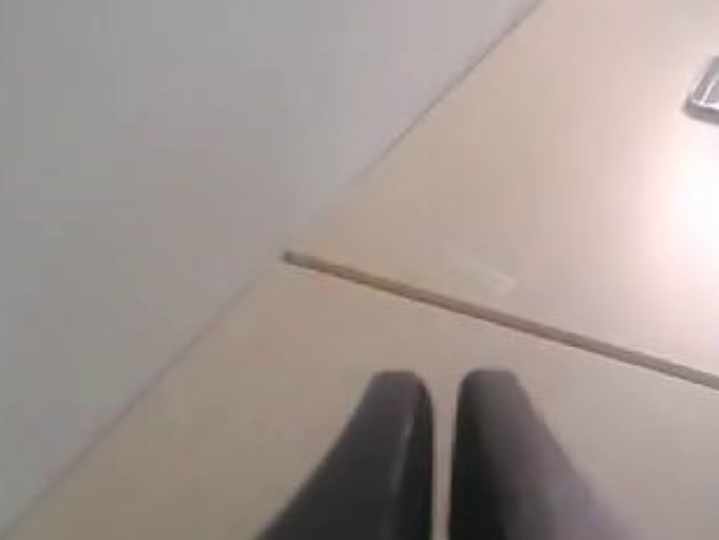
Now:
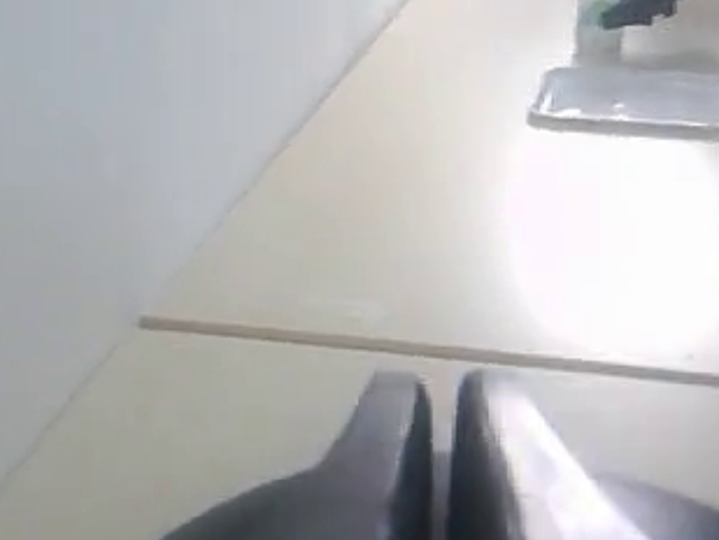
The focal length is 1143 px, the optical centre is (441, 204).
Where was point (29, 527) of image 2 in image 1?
[165, 428]
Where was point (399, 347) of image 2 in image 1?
[523, 322]
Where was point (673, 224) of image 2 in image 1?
out of view
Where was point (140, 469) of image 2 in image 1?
[270, 393]
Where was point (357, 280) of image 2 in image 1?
[493, 245]
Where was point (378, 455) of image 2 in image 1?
on the gripper
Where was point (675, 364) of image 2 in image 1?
out of view
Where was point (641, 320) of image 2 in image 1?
out of view
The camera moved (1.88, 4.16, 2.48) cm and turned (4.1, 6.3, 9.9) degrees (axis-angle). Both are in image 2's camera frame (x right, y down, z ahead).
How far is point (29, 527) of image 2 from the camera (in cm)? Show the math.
Match in image 1: (165, 428)
Lens distortion: small
Corrected for the turn = (165, 428) rotated by (-4.1, -6.3, -9.9) degrees = (75, 581)
Parallax in y = 581 − 527 = 54 px
Pixels from centre = 581 − 204 = 377 px
Depth = (focal length × move down − pixels from centre × move ahead) ÷ parallax = (1143 × 4.16 − 377 × 2.48) ÷ 54 = (4754.88 − 934.96) ÷ 54 = 3819.92 ÷ 54 = 70.7 cm
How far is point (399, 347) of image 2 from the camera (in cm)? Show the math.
Match in image 1: (523, 322)
Lens distortion: small
Corrected for the turn = (523, 322) rotated by (-4.1, -6.3, -9.9) degrees = (424, 399)
Parallax in y = 399 − 347 = 52 px
Pixels from centre = 399 − 204 = 195 px
Depth = (focal length × move down − pixels from centre × move ahead) ÷ parallax = (1143 × 4.16 − 195 × 2.48) ÷ 52 = (4754.88 − 483.6) ÷ 52 = 4271.28 ÷ 52 = 82.1 cm
